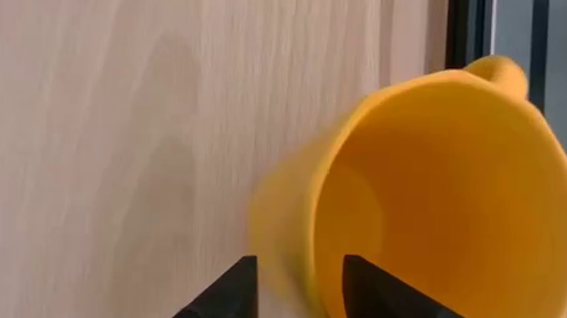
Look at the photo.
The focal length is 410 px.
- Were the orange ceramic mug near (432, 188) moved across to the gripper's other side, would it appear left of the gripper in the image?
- yes
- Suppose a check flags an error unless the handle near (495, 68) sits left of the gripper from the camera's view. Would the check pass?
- no
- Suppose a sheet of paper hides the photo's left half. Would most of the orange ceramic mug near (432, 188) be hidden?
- no
